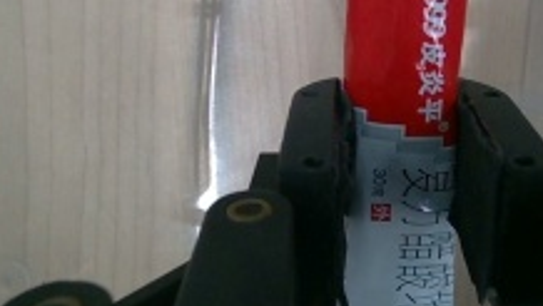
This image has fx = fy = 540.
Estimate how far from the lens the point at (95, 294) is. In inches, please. 2.6 in.
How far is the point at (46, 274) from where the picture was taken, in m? 0.175 m.
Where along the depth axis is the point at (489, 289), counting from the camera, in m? 0.080 m.
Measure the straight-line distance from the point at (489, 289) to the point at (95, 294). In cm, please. 5.4 cm.
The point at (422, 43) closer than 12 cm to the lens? Yes.
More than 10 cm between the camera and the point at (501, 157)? No.
